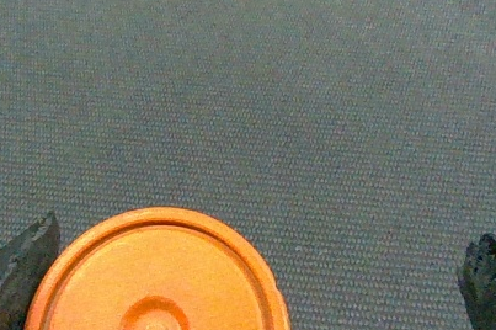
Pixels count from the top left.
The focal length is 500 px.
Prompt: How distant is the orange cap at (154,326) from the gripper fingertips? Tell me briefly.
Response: About 1.1 inches.

